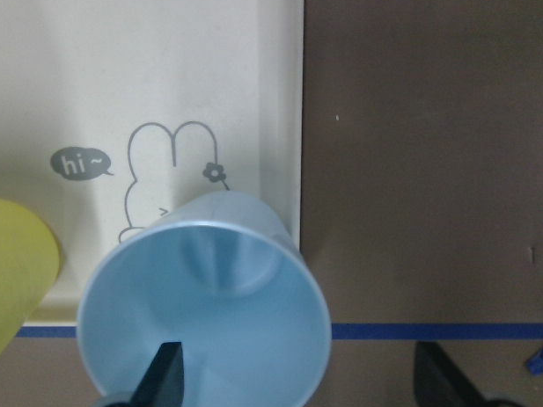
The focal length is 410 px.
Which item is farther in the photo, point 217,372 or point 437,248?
point 437,248

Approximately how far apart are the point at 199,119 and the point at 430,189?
11.6 centimetres

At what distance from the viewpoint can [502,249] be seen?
0.207 metres

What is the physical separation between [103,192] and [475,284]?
194 millimetres

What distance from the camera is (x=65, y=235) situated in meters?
0.202

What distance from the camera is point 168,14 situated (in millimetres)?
175

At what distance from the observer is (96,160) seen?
19.2cm

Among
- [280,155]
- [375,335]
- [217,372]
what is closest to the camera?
[217,372]

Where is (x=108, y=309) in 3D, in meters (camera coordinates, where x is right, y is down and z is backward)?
(-0.058, 0.038, -0.146)

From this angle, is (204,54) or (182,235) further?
(182,235)

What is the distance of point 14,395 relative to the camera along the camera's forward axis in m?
0.228

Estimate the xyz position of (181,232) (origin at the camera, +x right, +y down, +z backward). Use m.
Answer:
(-0.044, 0.014, -0.201)

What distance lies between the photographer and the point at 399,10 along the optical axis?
17.7cm

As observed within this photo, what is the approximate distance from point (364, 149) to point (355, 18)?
0.191 ft

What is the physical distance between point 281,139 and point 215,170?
1.36 inches

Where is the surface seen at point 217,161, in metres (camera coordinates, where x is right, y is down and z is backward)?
(-0.025, -0.020, -0.193)

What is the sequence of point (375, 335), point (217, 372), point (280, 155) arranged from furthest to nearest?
point (375, 335), point (280, 155), point (217, 372)

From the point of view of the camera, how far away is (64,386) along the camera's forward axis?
0.226 meters

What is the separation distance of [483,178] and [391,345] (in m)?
0.100

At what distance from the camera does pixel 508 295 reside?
0.704 feet

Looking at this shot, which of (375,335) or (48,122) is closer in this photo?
(48,122)

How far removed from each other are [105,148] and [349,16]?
0.126 m

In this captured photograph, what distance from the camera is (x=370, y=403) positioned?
231mm
